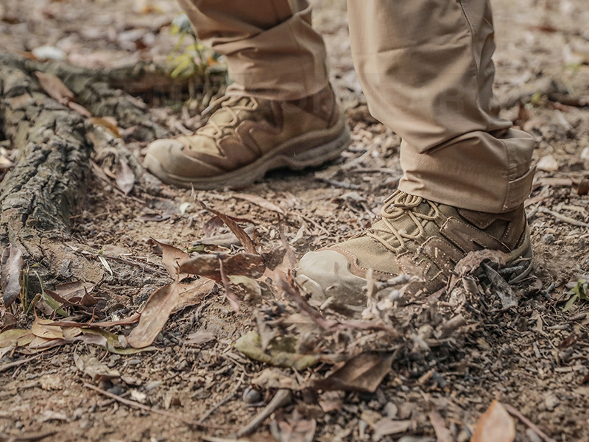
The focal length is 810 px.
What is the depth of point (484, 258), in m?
0.91
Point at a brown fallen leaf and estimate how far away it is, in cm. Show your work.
Pixel: (99, 323)
Endpoints: (51, 324), (138, 320)
Span in pixels = √((138 − 51)² + (324 − 320)²) = 87 px
Real span ≈ 9.4 cm
Distance from the camera = focal length × real span / span in pixels = 810 × 9.4 / 87 = 87.5 cm
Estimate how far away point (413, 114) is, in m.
0.85
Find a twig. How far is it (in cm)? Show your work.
Pixel: (156, 410)
Endpoints: (84, 385), (234, 428)
Span in pixels = √((234 − 84)² + (428 − 385)²) = 156 px
Real span ≈ 15.3 cm
Distance from the camera = focal length × real span / span in pixels = 810 × 15.3 / 156 = 79.4 cm
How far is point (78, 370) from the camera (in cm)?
83.5
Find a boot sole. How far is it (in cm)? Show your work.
Pixel: (267, 160)
Endpoints: (164, 182), (350, 141)
Span in pixels = √((350 − 164)² + (182 − 141)²) = 190 px
Real span ≈ 30.1 cm
Distance from the camera = focal length × real span / span in pixels = 810 × 30.1 / 190 = 128.3 cm
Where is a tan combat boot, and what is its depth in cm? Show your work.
Pixel: (411, 247)
Endpoints: (297, 274), (526, 223)
Span in pixels = √((526 − 297)² + (274 − 223)²) = 235 px
Real span ≈ 26.6 cm
Distance from the camera = focal length × real span / span in pixels = 810 × 26.6 / 235 = 91.7 cm
